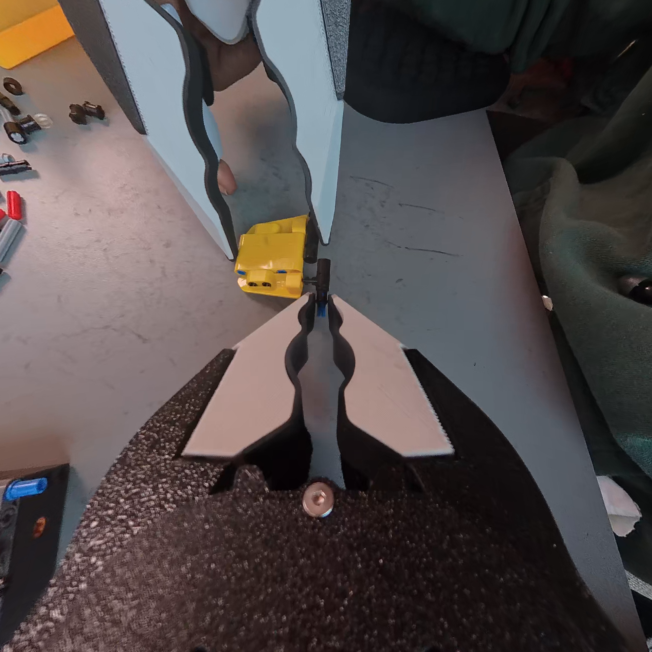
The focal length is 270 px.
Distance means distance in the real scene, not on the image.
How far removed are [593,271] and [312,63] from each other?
0.620ft

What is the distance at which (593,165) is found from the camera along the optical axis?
0.741ft

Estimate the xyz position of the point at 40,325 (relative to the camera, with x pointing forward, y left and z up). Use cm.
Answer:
(13.3, 13.9, 0.0)

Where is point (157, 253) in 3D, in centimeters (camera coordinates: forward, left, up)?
(15.5, 9.6, 4.1)

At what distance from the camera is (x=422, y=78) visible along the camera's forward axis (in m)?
0.221

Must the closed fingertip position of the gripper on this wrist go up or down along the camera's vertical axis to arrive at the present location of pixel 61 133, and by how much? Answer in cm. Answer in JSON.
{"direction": "up", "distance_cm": 10.1}

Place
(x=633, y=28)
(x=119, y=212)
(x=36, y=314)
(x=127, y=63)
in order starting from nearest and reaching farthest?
(x=127, y=63), (x=36, y=314), (x=119, y=212), (x=633, y=28)

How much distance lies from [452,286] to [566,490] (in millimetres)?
141

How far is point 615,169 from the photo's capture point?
220 mm

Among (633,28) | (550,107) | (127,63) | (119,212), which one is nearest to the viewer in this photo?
(127,63)

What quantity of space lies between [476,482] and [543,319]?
0.193 meters

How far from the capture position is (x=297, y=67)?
10.8 cm

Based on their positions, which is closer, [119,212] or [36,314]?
[36,314]

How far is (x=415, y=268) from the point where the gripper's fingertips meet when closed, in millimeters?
77

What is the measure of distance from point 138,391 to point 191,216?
0.104m

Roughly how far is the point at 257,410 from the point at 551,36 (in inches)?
14.29

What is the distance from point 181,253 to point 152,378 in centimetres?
7.1

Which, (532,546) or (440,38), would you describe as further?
(440,38)

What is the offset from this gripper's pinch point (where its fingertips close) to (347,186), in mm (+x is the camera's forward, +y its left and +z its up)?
(46, -15, 87)

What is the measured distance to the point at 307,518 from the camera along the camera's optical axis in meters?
0.049

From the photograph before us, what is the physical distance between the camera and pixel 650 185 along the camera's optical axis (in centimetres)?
18.0

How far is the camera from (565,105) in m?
1.203

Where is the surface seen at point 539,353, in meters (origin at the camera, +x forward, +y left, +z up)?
(0.190, -0.148, -0.019)

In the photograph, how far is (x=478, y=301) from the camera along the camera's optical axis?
0.632 ft

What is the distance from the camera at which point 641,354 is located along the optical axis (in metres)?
0.134

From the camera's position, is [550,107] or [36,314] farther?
[550,107]

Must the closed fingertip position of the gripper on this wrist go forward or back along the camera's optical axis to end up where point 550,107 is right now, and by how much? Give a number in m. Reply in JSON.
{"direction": "forward", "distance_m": 1.068}
